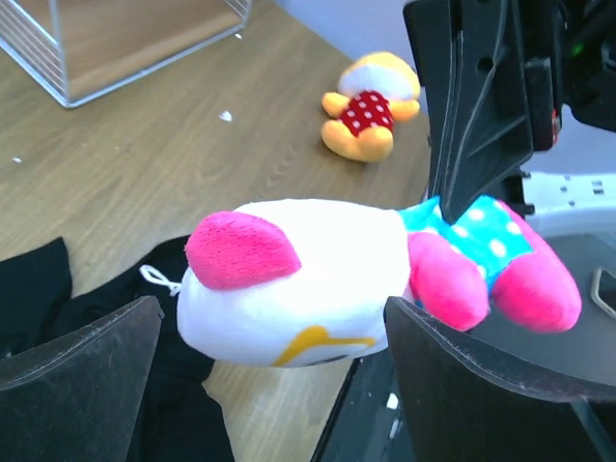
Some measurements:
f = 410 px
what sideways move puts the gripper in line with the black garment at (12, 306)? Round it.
With respect to the gripper tips, the lateral displacement of the black garment at (12, 306) is 0.23m to the left.
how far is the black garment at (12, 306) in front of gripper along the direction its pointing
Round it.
Counting only the direction the gripper points, the black garment at (12, 306) is ahead of the jaw tips by 0.11m.
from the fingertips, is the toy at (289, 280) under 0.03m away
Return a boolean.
true
